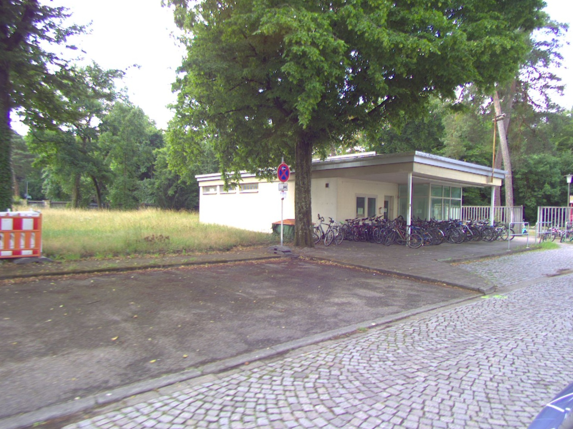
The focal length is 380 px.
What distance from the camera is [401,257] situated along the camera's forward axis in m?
12.4

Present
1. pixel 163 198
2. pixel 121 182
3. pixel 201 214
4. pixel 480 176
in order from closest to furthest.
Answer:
pixel 480 176 < pixel 201 214 < pixel 121 182 < pixel 163 198

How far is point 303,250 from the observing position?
12721mm

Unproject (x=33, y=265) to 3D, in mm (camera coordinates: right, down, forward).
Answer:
(-5458, 1073, 7814)

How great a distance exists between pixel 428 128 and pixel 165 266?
57166 millimetres

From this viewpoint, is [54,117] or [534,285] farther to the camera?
[54,117]

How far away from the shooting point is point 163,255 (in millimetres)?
10352

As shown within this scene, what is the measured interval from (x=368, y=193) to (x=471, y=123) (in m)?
22.0

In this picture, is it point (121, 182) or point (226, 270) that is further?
point (121, 182)

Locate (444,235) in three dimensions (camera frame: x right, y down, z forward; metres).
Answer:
(7.02, 0.91, 17.86)

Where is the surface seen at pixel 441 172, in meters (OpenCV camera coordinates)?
(6.80, -1.79, 17.68)

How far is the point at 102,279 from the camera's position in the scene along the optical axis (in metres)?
7.28

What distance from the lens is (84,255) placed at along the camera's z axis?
932 cm

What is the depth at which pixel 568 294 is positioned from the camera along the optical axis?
850cm

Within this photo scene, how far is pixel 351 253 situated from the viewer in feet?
42.1

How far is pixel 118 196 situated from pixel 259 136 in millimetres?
32438

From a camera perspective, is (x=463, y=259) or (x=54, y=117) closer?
(x=54, y=117)

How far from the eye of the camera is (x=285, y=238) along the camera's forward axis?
51.5ft

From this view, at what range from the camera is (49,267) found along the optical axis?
7800mm

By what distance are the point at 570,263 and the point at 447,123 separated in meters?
24.9

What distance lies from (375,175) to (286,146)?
488 cm

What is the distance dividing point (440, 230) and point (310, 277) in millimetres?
12130

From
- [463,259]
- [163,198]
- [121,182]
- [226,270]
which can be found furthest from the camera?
[163,198]
